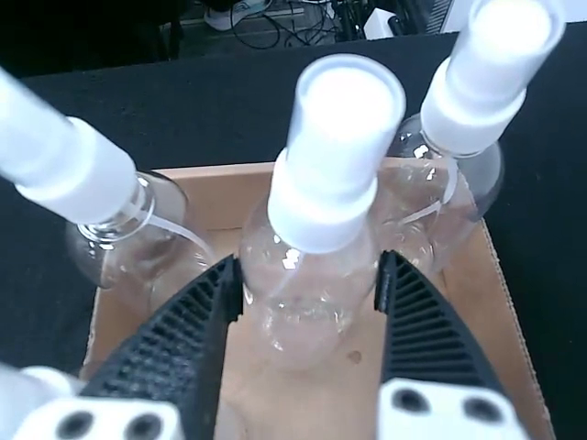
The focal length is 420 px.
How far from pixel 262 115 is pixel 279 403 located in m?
0.17

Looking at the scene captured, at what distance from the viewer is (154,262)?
0.13 meters

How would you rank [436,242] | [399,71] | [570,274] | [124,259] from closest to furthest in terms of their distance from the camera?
[124,259], [436,242], [570,274], [399,71]

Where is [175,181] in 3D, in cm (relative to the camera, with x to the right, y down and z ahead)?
(-4.9, -1.5, 18.1)

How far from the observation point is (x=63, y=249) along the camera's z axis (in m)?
0.23

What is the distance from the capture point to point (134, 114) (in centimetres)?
26.8

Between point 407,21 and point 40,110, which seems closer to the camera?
point 40,110

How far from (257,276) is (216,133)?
16.2 centimetres

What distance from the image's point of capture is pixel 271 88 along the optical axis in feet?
0.88

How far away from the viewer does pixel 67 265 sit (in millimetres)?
224

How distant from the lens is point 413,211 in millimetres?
143

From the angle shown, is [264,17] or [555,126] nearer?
[555,126]

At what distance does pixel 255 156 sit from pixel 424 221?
0.13 metres

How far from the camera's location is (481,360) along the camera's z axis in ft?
0.28

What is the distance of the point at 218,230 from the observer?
22.2 centimetres

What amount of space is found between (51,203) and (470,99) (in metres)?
0.10

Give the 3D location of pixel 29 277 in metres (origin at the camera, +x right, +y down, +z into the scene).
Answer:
(-0.138, 0.033, 0.222)
